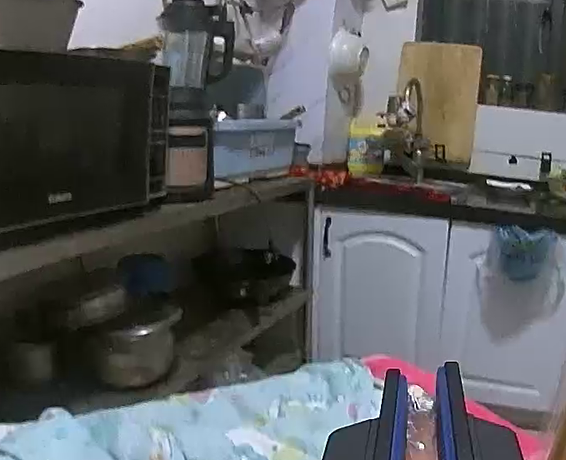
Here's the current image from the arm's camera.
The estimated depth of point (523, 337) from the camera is 139.1 centimetres.
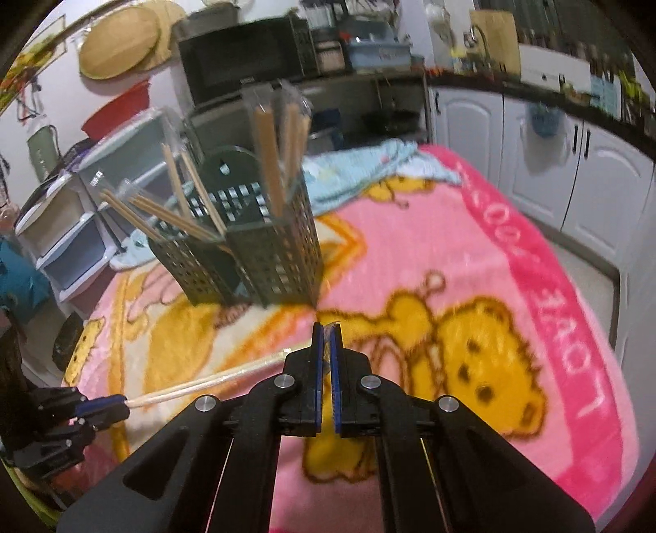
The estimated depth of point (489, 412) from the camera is 14.4 centimetres.
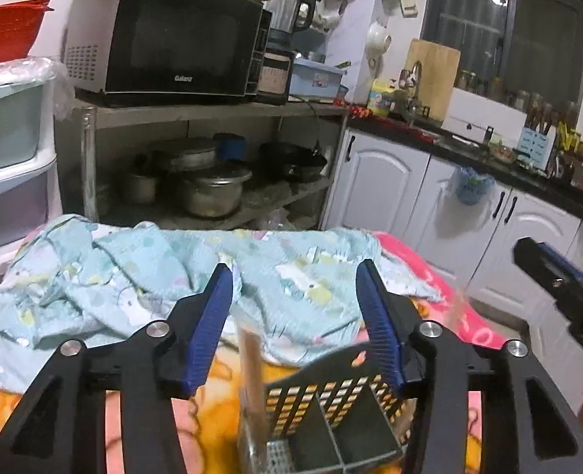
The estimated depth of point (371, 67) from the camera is 161.3 centimetres.
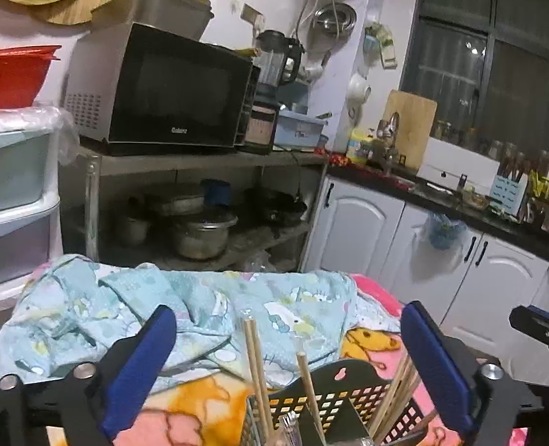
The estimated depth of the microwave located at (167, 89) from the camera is 59.9 centimetres.
